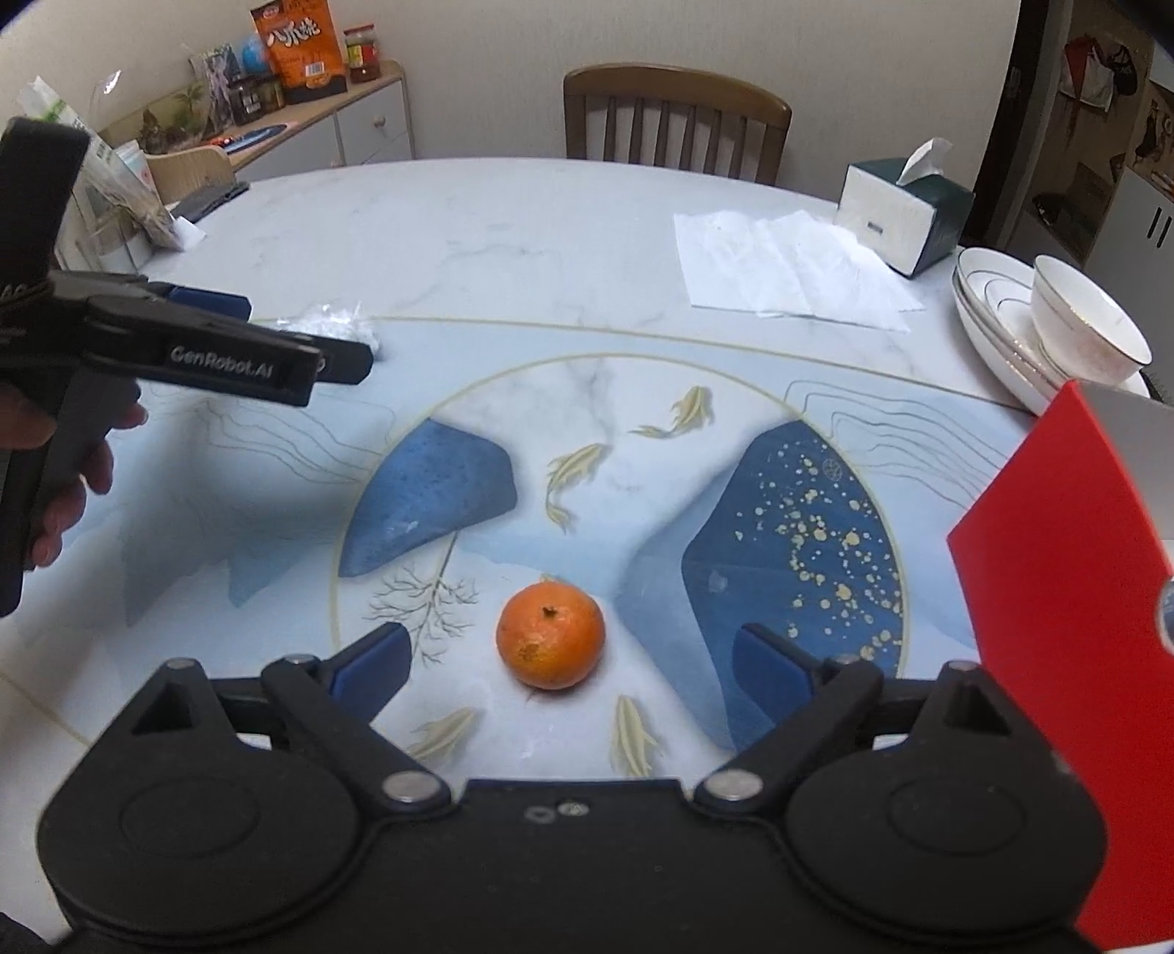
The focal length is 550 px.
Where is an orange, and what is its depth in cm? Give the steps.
Pixel: (548, 627)
Opposite edges: (499, 618), (601, 652)
Size in pixels = √((601 − 499)² + (652 − 618)²) = 108 px
Physical size ≈ 3.6 cm
Depth = focal length × physical size ÷ size in pixels = 550 × 3.6 ÷ 108 = 18.3 cm
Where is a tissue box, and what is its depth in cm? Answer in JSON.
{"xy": [910, 227], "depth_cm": 34.6}
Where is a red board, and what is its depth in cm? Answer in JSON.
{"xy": [1041, 528], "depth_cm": 15.7}
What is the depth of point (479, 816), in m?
0.05
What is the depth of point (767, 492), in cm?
24.4
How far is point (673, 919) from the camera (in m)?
0.04
